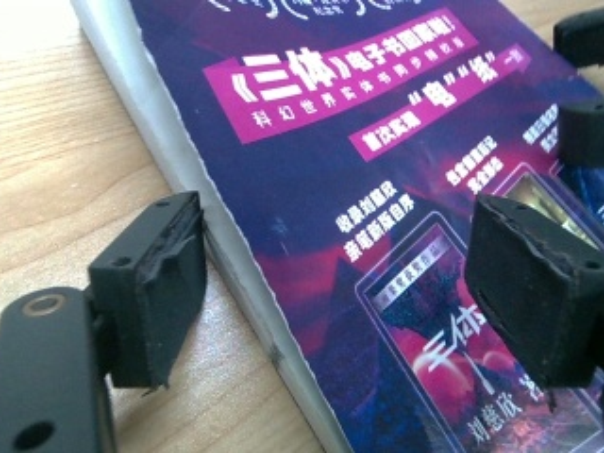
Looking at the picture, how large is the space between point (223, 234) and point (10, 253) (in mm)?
50

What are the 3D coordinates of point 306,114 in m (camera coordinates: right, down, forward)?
(0.001, -0.033, 0.119)

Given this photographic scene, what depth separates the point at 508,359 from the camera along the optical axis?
0.330 feet

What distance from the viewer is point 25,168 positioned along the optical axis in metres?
0.107

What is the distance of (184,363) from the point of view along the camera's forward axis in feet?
0.308

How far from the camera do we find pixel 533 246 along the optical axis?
73 mm

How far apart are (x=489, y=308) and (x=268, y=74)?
0.285 ft

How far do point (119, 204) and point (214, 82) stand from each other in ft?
0.134

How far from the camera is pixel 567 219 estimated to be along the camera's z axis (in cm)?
13.0

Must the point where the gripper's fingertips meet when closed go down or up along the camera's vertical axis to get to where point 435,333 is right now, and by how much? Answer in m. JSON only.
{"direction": "down", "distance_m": 0.019}

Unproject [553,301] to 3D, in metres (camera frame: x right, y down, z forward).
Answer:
(0.042, 0.012, 0.067)

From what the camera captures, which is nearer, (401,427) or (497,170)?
(401,427)

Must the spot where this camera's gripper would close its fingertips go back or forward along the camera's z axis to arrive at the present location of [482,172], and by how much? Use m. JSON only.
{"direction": "forward", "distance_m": 0.019}

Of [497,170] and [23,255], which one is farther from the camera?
[497,170]

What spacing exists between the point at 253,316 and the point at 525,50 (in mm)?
169

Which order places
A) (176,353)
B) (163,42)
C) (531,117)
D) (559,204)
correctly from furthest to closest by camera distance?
(531,117)
(559,204)
(163,42)
(176,353)

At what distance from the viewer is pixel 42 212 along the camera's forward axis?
10.3 centimetres

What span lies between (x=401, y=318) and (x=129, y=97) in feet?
0.300

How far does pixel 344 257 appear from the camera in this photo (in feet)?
0.327

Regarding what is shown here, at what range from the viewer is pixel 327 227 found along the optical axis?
0.102m

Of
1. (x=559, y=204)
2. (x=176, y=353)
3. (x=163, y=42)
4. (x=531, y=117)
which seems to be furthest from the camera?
(x=531, y=117)

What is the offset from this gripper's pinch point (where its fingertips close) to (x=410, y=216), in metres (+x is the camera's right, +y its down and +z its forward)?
(0.018, -0.009, 0.002)

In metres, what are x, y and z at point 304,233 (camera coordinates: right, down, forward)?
(0.001, 0.002, 0.098)

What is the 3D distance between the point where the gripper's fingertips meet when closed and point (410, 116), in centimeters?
5.5

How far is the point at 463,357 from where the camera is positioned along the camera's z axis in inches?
3.84

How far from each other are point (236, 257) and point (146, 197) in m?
0.035
